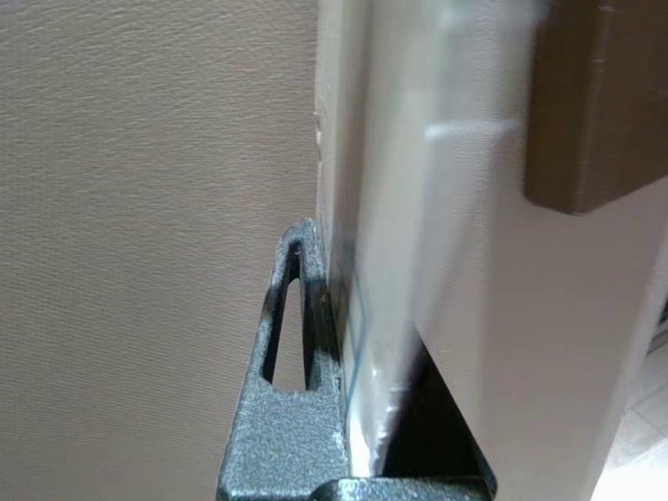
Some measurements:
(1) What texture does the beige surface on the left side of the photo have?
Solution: It has a fine, wrinkled, leather-like grain.
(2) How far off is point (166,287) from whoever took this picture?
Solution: around 14.4 centimetres
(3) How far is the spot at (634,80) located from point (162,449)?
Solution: around 19.6 centimetres
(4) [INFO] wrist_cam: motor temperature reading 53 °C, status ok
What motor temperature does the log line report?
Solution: 53 °C
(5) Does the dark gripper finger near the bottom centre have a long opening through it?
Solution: Yes, it does.
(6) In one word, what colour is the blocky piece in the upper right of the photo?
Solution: Brown
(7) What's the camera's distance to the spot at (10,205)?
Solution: around 11.4 centimetres
